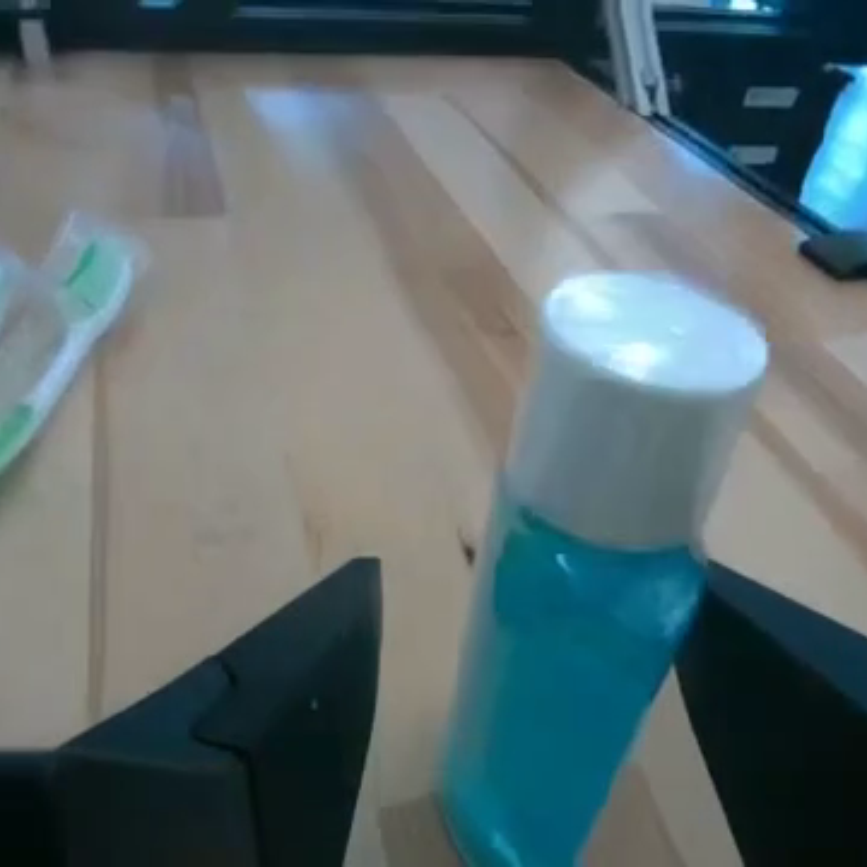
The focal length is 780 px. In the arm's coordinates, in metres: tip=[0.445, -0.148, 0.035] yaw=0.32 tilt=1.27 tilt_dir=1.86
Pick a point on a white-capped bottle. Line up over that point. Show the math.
White-capped bottle: at (603, 579)
Spot straight below the gripper: (534, 577)
Error right in the picture ≈ 0.003 m
Error up in the picture ≈ -0.021 m
Picture right, in the arm's axes = (cos(yaw), sin(yaw)) = (cos(0.32), sin(0.32)) = (0.949, 0.315)
Picture up, in the arm's axes = (-sin(yaw), cos(yaw)) = (-0.315, 0.949)
Move = error right · picture right + error up · picture up = 0.003 · (0.949, 0.315) + (-0.021) · (-0.315, 0.949) = (0.009, -0.019) m
New position = tip + move = (0.445, -0.148) + (0.009, -0.019) = (0.454, -0.167) m
Length of the move = √(0.009² + (-0.019)²) = 0.021 m
Lined up before the move (within 0.02 m)? 0.021 ≥ 0.02, so no
